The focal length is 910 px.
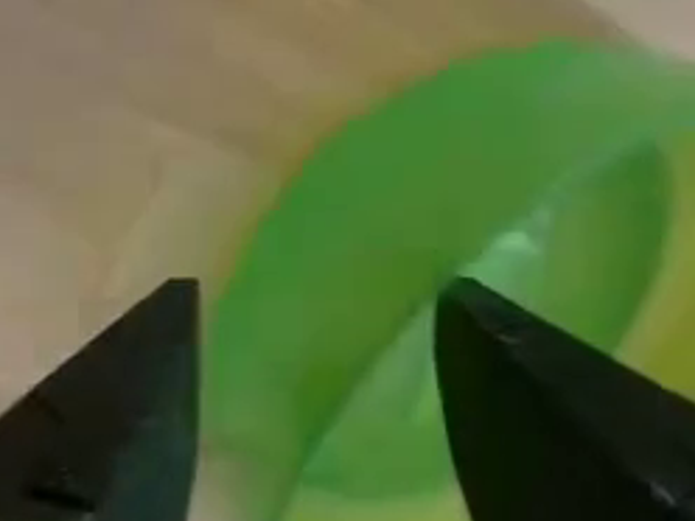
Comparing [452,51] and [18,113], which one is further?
[452,51]

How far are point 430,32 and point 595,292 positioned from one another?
6.4cm

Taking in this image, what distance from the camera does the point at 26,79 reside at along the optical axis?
121 mm

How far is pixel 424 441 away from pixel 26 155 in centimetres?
9.6

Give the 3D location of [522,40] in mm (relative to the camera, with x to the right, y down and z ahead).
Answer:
(29, -37, 155)

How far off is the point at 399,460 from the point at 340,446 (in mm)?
15

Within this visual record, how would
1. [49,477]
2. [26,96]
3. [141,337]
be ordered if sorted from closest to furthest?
[49,477] → [141,337] → [26,96]

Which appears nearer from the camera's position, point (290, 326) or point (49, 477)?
point (49, 477)

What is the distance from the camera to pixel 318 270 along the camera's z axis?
139mm

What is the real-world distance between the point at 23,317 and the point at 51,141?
31 millimetres

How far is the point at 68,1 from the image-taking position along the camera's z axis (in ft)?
0.38

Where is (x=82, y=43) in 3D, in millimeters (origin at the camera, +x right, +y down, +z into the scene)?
(-37, -30, 121)

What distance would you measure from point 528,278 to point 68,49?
0.305 ft

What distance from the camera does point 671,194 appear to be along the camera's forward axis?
0.17 m

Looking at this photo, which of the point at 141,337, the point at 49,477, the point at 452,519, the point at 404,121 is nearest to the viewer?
the point at 49,477

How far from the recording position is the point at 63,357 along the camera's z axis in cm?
14.9

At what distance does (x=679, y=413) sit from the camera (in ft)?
0.26

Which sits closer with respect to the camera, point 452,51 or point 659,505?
point 659,505

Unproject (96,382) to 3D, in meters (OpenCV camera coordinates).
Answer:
(-0.021, 0.010, 0.076)

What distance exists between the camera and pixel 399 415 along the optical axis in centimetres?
17.6

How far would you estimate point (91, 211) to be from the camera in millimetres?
136

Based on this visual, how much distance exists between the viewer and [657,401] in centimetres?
8.1

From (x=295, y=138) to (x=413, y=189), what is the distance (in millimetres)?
22
